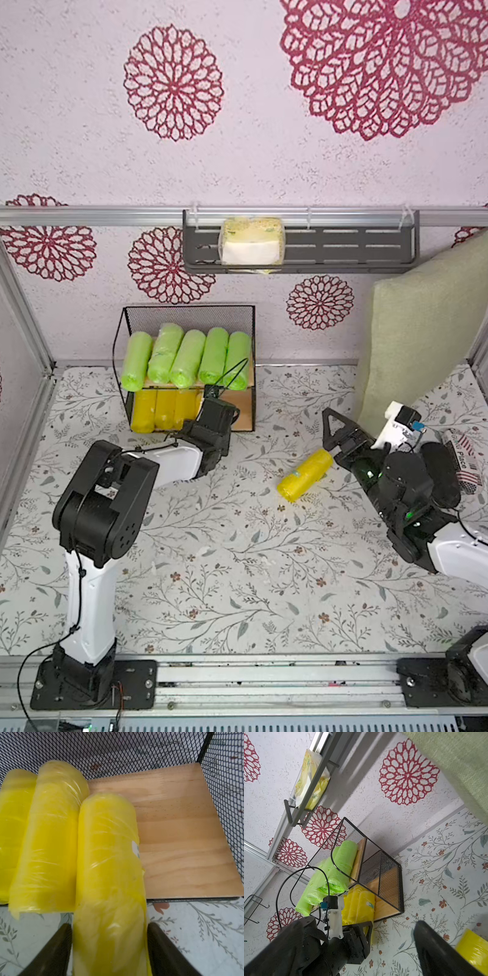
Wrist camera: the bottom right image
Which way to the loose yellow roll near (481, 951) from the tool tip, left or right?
Right

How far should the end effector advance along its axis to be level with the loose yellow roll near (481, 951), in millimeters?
46 millimeters

